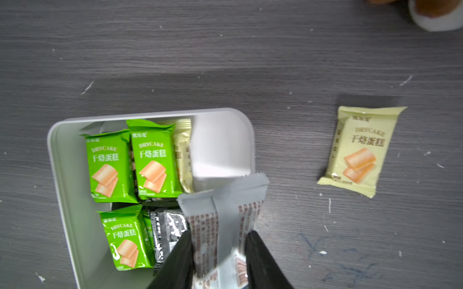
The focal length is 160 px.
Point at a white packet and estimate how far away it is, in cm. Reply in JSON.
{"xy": [214, 204], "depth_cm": 7.3}
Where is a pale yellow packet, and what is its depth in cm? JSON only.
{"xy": [365, 125], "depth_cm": 15.2}
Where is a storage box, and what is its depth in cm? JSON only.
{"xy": [222, 134], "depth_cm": 18.4}
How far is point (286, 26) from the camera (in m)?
0.160
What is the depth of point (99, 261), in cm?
18.4
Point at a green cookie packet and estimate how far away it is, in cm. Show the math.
Pixel: (108, 147)
Endpoints: (105, 133), (114, 201)
Size in pixels = √((114 - 105)² + (201 - 133)²) = 69 px
Actual size ≈ 6.7 cm
Distance = focal length · actual size / size in pixels = 160 · 6.7 / 69 = 15.5 cm
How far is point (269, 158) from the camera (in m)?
0.182
